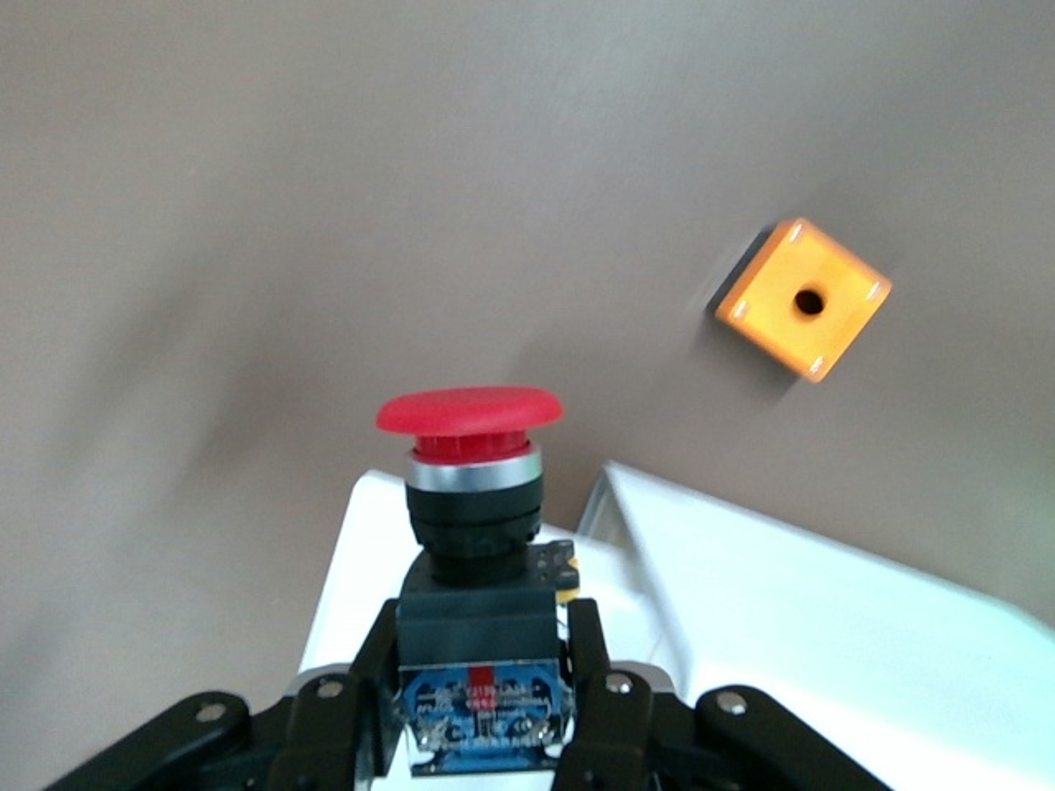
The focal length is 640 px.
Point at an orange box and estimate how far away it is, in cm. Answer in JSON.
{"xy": [803, 297], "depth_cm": 41.3}
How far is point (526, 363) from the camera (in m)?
0.486
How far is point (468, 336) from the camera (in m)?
0.483
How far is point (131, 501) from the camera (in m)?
0.516
